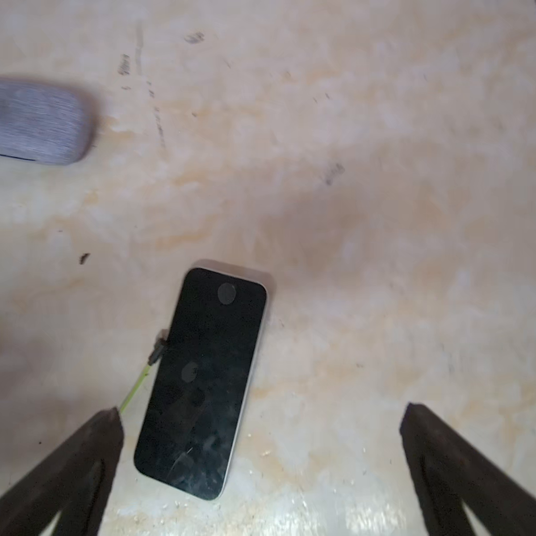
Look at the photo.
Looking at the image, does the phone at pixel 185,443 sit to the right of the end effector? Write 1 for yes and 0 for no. 0
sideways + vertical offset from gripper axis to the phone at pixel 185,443 left: 5.5 centimeters, then down: 12.1 centimeters
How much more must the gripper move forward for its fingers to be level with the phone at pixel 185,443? ~7.9 centimeters
